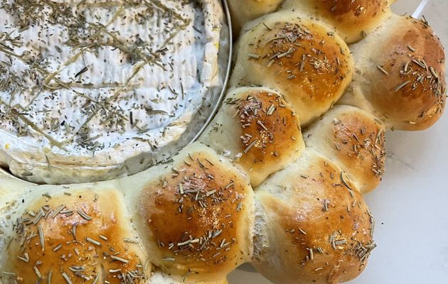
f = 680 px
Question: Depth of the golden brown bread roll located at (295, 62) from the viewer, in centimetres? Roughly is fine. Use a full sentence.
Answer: Measured from the camera, the golden brown bread roll located at (295, 62) is 25cm away.

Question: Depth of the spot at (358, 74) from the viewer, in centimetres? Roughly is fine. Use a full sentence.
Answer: Measured from the camera, the spot at (358, 74) is 27cm away.

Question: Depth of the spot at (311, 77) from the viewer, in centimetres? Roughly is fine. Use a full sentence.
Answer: Measured from the camera, the spot at (311, 77) is 25cm away.

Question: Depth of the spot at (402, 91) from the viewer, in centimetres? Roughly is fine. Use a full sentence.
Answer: Measured from the camera, the spot at (402, 91) is 26cm away.

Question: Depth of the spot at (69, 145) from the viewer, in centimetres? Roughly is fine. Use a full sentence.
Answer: Measured from the camera, the spot at (69, 145) is 26cm away.

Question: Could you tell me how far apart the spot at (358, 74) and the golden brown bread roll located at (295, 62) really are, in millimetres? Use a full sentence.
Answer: As the crow flies, the spot at (358, 74) to the golden brown bread roll located at (295, 62) is 31mm.

